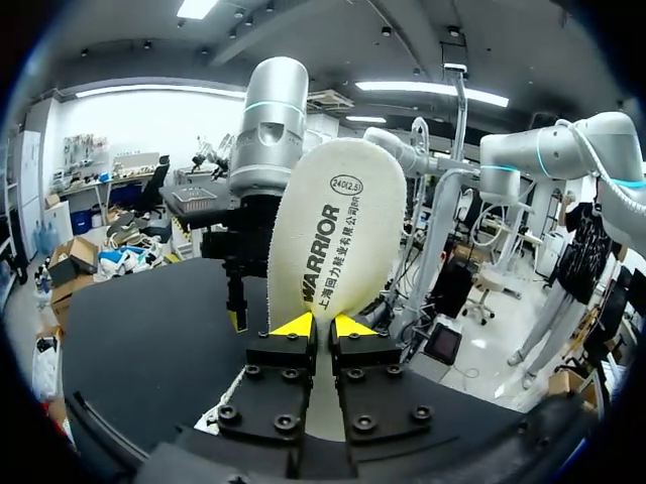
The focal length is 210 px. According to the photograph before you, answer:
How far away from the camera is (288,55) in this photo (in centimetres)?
317.6

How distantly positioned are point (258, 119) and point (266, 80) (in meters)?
0.074

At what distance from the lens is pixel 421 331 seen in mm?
1068

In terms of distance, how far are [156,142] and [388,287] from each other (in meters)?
4.772

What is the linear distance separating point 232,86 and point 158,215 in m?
3.104

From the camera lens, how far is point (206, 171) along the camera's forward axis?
132.54 inches

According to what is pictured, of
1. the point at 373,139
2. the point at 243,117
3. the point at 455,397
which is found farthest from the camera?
the point at 373,139

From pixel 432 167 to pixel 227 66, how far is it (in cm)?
477.7

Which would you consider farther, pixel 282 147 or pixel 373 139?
pixel 373 139

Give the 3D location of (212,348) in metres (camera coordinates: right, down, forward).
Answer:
(-0.232, 0.230, 0.352)

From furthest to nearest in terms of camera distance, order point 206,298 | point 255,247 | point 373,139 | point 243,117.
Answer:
1. point 373,139
2. point 206,298
3. point 243,117
4. point 255,247

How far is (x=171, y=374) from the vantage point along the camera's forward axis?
0.257m

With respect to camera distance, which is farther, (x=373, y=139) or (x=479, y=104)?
(x=479, y=104)

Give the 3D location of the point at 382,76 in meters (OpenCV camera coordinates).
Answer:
(1.174, -3.330, 3.368)

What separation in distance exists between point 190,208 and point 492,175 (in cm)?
143.8

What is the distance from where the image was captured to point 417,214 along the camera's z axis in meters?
1.150

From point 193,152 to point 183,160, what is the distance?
0.288m

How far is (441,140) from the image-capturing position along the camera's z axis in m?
4.701

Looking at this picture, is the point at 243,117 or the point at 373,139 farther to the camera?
the point at 373,139

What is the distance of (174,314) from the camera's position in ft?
1.323

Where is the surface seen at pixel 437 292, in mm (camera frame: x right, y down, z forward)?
(818, 406, 1364)

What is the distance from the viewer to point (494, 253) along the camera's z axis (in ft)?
12.380

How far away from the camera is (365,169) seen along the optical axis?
0.115 meters
